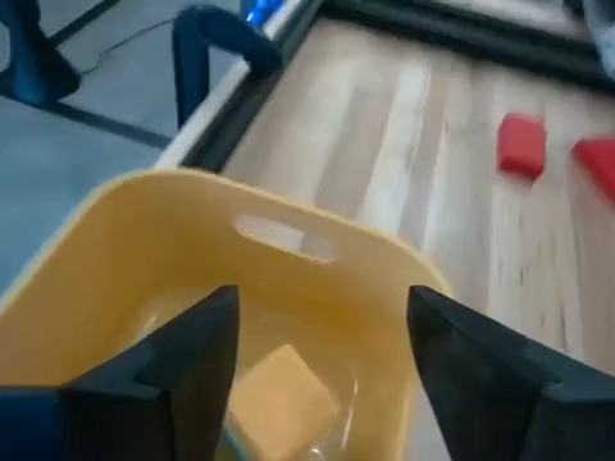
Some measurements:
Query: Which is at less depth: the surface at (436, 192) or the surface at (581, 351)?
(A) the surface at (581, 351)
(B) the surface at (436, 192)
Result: A
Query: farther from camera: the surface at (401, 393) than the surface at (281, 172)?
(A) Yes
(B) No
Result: B
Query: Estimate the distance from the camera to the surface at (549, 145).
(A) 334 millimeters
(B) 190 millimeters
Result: A
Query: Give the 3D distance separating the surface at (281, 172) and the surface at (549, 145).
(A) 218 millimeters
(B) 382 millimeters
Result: A
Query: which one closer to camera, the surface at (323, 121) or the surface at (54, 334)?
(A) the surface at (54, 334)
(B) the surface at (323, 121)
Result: A
